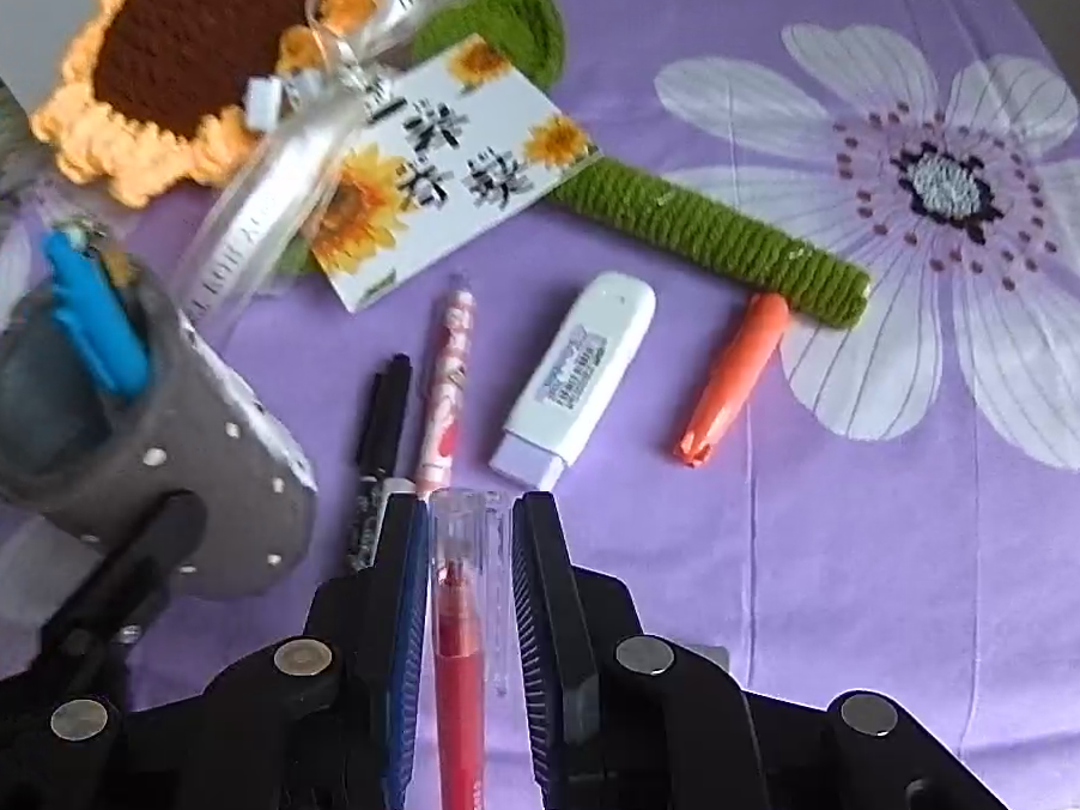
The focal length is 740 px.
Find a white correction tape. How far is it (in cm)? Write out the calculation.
Position in the image: (576, 386)
Opposite edges: (542, 361), (611, 400)
Span in the image = √((611 - 542)² + (400 - 361)²) = 79 px
Physical span ≈ 2.5 cm
Distance = focal length × physical span / span in the image = 740 × 2.5 / 79 = 23.4 cm
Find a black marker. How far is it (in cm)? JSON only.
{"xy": [381, 464], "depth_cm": 23.7}
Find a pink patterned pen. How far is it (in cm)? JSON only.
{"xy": [447, 392], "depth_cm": 24.5}
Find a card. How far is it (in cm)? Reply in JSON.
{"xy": [450, 164], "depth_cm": 27.6}
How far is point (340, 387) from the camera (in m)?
0.263
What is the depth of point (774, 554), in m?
0.200
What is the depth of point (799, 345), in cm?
23.7
